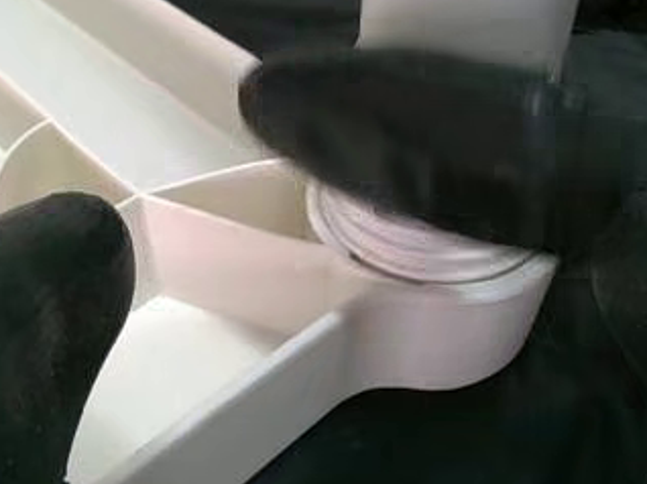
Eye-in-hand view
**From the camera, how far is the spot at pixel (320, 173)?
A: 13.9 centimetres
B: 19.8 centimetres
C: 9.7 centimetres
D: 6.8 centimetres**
A

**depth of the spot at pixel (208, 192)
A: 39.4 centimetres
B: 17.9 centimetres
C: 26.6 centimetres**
B

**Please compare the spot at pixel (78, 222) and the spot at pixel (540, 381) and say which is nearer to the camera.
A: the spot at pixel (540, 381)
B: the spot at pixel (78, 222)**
B

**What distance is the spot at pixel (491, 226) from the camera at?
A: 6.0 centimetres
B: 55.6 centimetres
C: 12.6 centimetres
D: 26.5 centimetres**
C

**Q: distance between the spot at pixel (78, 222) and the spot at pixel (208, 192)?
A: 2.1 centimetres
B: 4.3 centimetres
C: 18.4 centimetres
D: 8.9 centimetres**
D

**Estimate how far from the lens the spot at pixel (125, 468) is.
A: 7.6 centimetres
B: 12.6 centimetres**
B

